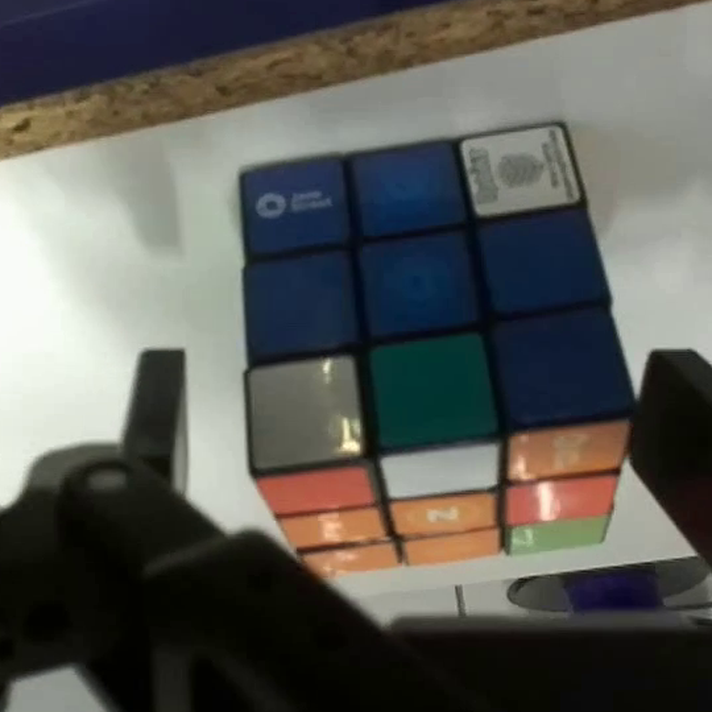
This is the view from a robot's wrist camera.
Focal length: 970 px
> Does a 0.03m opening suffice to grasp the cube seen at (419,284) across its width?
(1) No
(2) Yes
(2) Yes
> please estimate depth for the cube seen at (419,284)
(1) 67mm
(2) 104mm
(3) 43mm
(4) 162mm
(4) 162mm
